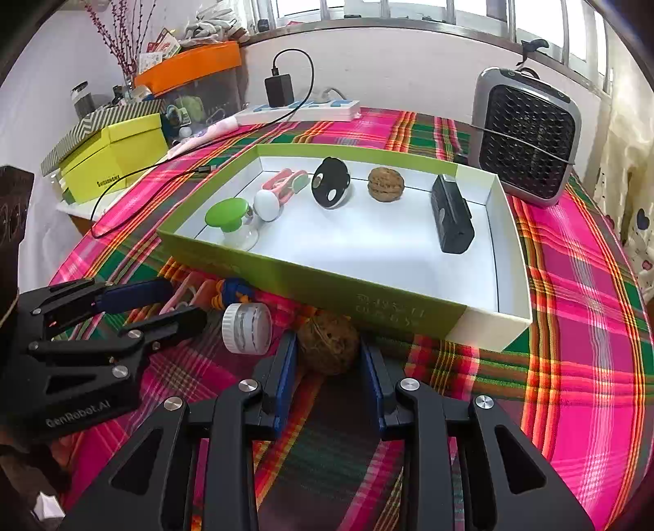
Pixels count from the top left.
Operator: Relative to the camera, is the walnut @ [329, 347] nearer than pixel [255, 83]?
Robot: yes
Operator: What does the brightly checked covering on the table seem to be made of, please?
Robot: Woven fabric
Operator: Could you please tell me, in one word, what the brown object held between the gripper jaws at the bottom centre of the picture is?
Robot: Walnut
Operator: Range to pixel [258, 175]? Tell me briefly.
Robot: Looks like 25.6cm.
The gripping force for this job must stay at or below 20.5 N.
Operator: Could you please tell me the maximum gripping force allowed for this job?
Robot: The maximum gripping force allowed is 20.5 N.
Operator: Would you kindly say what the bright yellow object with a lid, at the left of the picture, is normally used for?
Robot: Storing things
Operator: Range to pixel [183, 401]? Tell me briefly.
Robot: About 6.5cm from the camera.
